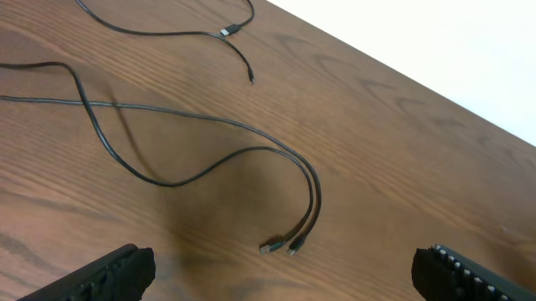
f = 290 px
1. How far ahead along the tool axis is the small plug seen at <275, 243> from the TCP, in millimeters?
223
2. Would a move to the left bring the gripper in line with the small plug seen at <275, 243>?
yes
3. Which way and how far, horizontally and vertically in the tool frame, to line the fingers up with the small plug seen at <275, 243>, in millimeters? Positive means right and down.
[-14, 195]
